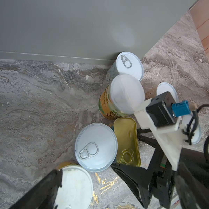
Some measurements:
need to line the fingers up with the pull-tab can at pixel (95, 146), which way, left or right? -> Left, no doubt.
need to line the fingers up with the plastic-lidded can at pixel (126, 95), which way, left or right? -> Right, no doubt.
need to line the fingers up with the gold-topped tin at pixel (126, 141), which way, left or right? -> Right, no doubt.
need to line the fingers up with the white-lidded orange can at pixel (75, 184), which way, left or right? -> Left, no doubt.
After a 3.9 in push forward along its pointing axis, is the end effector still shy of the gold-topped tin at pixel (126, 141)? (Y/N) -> Y.
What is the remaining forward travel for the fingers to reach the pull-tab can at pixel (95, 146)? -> Something like 9.1 cm.
